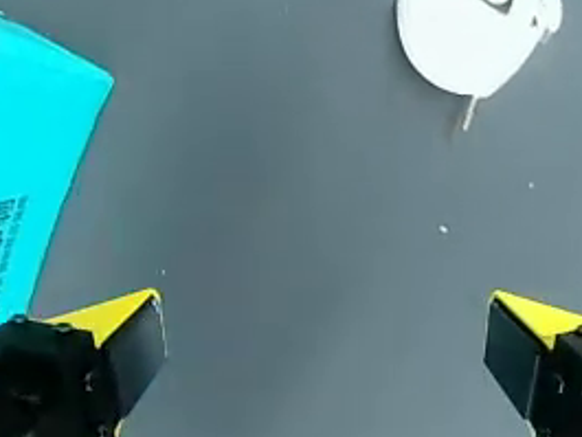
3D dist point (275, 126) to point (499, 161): 0.15 m
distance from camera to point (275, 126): 0.30 m
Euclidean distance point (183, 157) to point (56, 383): 0.24 m
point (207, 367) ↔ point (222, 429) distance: 0.06 m
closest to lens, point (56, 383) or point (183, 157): point (56, 383)
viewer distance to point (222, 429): 0.34 m
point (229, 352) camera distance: 0.33 m
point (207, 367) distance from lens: 0.33 m
